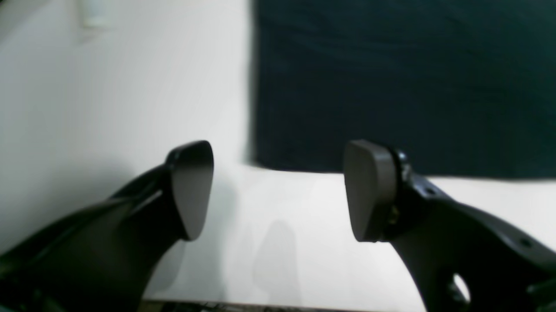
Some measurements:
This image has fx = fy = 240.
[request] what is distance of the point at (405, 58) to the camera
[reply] 24.8 cm
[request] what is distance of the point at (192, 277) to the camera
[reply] 15.9 cm
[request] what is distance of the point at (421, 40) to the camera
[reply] 26.0 cm
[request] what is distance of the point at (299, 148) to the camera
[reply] 19.9 cm
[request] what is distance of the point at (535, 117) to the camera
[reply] 23.4 cm
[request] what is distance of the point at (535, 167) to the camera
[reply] 21.5 cm
